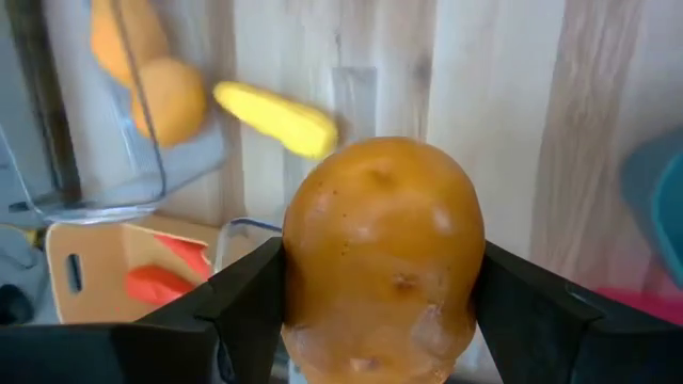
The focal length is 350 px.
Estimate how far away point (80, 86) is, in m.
0.38
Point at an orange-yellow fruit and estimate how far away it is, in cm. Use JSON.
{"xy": [382, 230], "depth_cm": 8.2}
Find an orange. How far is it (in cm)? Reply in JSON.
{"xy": [145, 35], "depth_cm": 29.6}
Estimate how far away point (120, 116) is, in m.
0.37
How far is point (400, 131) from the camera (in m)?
0.30
